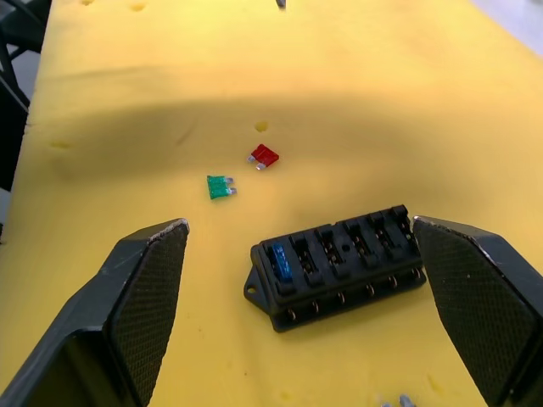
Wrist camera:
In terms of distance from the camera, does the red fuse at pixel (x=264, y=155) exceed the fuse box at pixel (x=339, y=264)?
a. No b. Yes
b.

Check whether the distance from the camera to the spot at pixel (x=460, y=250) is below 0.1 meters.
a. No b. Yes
b.

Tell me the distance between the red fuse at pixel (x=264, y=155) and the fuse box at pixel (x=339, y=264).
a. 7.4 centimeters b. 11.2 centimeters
b.

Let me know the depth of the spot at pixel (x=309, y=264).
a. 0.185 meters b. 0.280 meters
a.

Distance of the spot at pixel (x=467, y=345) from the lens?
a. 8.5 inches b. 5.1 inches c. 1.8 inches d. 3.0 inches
d.

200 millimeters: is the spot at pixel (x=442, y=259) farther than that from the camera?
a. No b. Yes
a.

